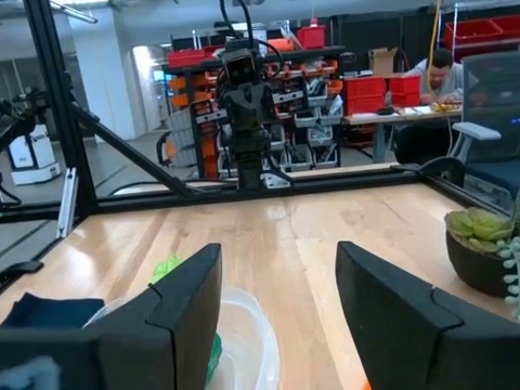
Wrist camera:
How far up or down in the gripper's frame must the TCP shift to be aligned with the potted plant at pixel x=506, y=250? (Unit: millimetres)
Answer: Down 112 millimetres.
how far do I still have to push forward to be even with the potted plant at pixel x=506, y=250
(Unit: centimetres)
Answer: 20.1 centimetres.
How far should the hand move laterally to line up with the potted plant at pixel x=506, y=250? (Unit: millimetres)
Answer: Right 243 millimetres.
